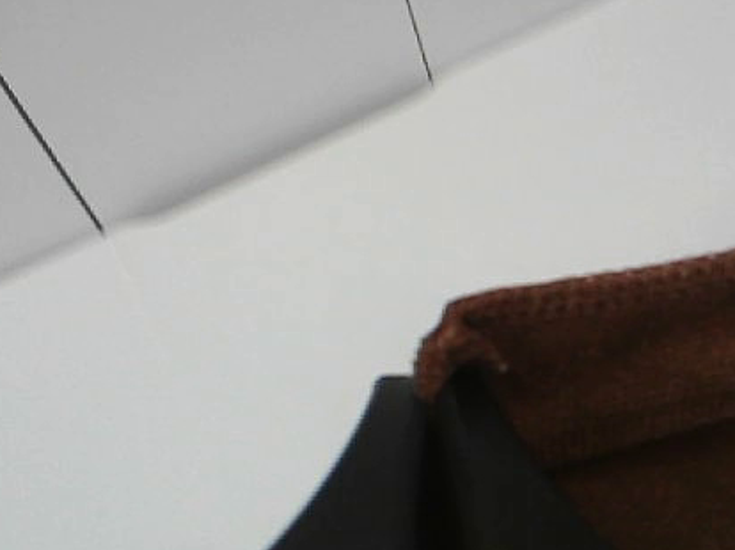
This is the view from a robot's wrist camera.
Range to the spot at pixel 435,487? Reply in plain English.
Answer:
The spot at pixel 435,487 lies at roughly 10cm from the camera.
Depth reading at the spot at pixel 377,412? Reply in plain English.
Answer:
The spot at pixel 377,412 has a depth from the camera of 11cm.
Is the camera more than 130cm away from the spot at pixel 711,155? Return a boolean.
Answer:
False
Give me the range from the camera to the spot at pixel 22,472. Reply in plain English.
Answer:
From where the picture was taken, the spot at pixel 22,472 is about 73cm away.
How far away from the viewer does the spot at pixel 119,529 sit? Reply in plain English.
Answer:
The spot at pixel 119,529 is at a depth of 66cm.
how far is the spot at pixel 119,529 from the spot at pixel 22,472 in real life
Reply in plain English.
Answer:
Straight-line distance, the spot at pixel 22,472 to the spot at pixel 119,529: 12cm.
